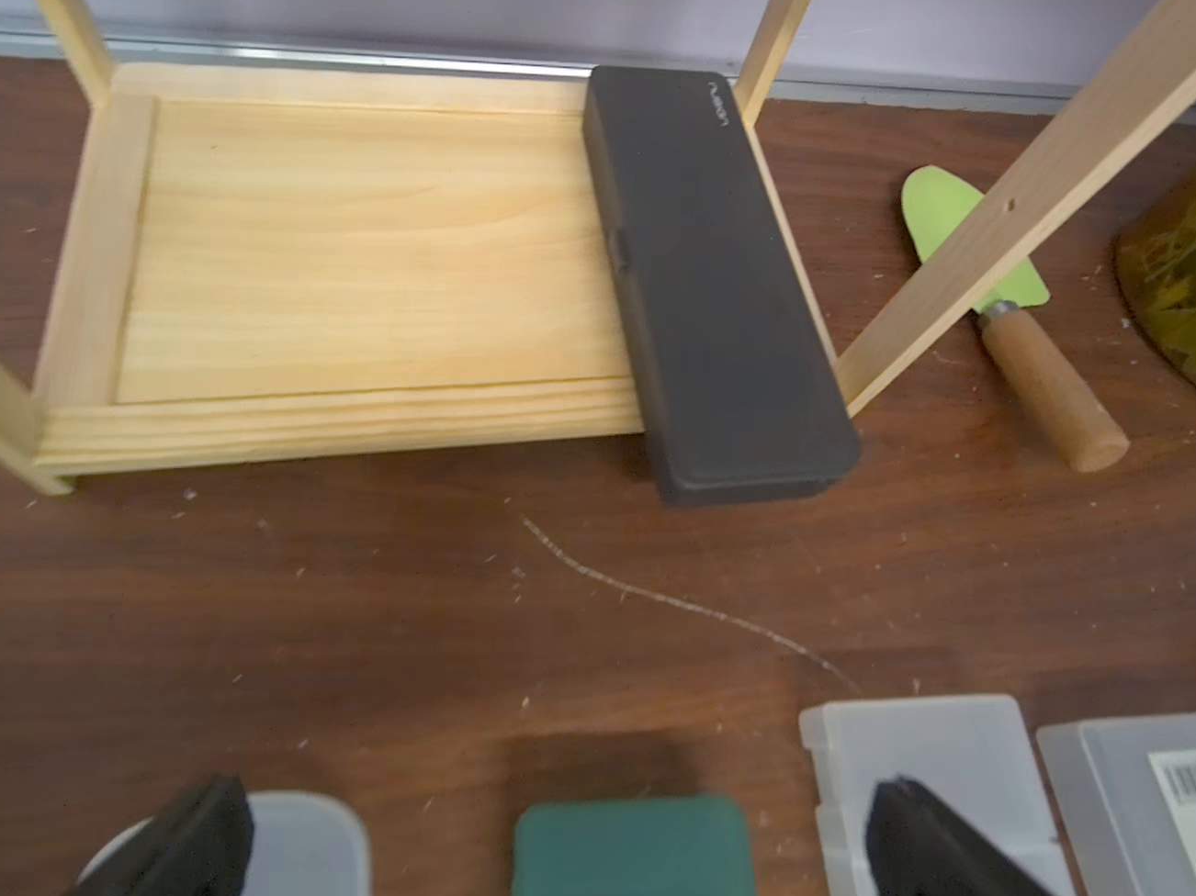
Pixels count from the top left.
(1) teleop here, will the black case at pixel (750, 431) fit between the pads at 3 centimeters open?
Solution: No
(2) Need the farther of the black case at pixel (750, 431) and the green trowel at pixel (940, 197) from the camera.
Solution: The green trowel
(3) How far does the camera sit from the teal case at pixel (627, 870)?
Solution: 0.175 meters
